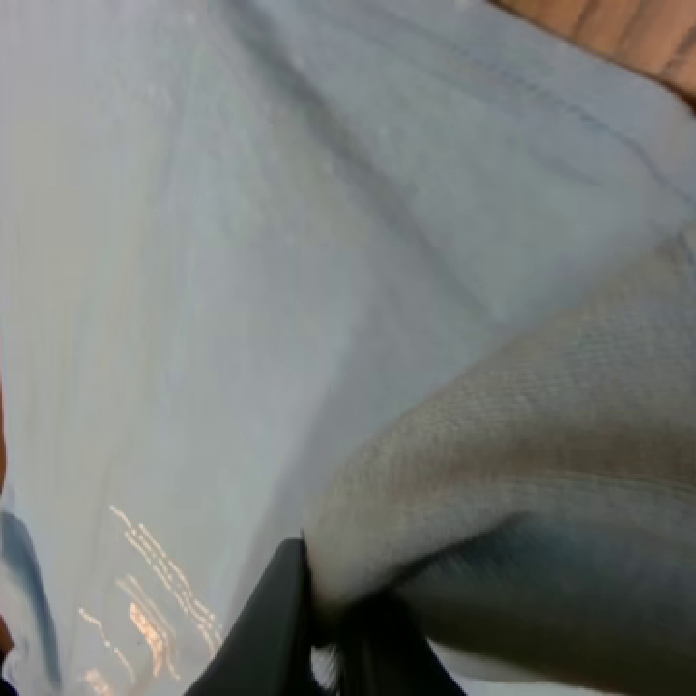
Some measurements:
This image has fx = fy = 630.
In this image, the grey garment near <685, 393> sits on the gripper's right.
The forward offset of the grey garment near <685, 393> from the gripper's fingertips along the approach axis is two centimetres.
